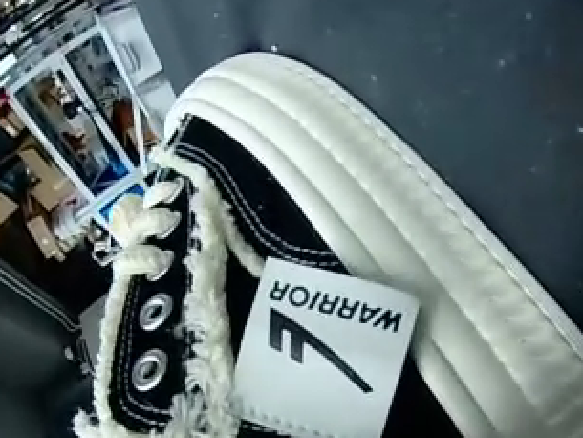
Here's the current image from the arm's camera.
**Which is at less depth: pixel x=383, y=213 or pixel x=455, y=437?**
Between pixel x=383, y=213 and pixel x=455, y=437, the one closer to the camera is pixel x=455, y=437.

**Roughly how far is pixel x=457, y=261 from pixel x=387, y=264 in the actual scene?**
Between pixel x=457, y=261 and pixel x=387, y=264, the distance is 0.016 meters.

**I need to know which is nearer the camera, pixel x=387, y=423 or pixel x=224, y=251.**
The nearer to the camera, of pixel x=387, y=423 and pixel x=224, y=251, is pixel x=387, y=423.

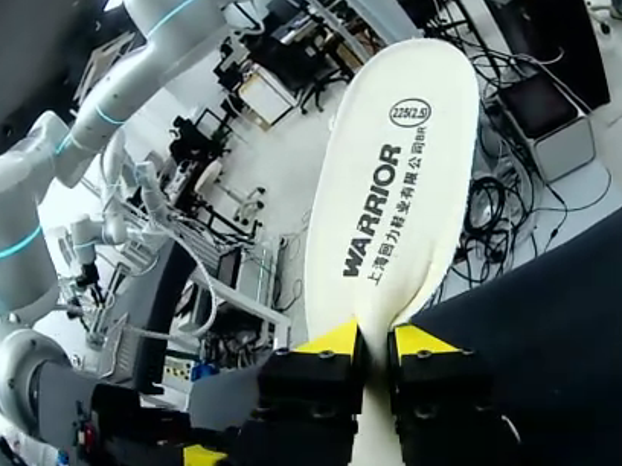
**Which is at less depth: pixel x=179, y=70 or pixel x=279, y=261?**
Between pixel x=179, y=70 and pixel x=279, y=261, the one closer to the camera is pixel x=179, y=70.

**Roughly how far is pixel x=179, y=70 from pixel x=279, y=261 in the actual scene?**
Between pixel x=179, y=70 and pixel x=279, y=261, the distance is 1.760 meters.

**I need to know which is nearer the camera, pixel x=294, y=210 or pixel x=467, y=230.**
The nearer to the camera, of pixel x=294, y=210 and pixel x=467, y=230, is pixel x=467, y=230.

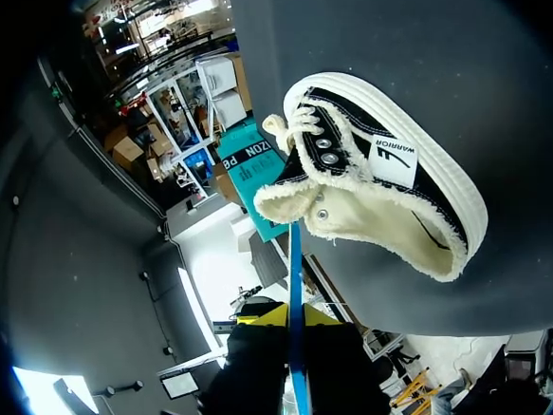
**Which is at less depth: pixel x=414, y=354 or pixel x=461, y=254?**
Between pixel x=414, y=354 and pixel x=461, y=254, the one closer to the camera is pixel x=461, y=254.

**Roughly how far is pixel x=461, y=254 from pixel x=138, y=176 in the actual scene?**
Between pixel x=461, y=254 and pixel x=138, y=176, the distance is 3.883 meters.

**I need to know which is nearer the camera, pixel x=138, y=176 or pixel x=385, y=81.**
The nearer to the camera, of pixel x=138, y=176 and pixel x=385, y=81, is pixel x=385, y=81.

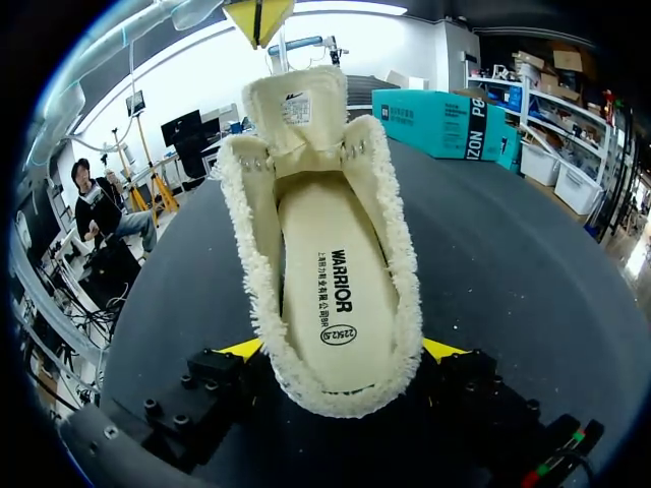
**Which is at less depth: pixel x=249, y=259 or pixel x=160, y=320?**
Between pixel x=249, y=259 and pixel x=160, y=320, the one closer to the camera is pixel x=249, y=259.

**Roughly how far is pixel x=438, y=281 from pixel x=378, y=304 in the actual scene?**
Between pixel x=438, y=281 and pixel x=378, y=304, the distance is 0.065 meters.

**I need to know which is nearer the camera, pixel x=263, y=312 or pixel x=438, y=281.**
The nearer to the camera, of pixel x=263, y=312 and pixel x=438, y=281, is pixel x=263, y=312.

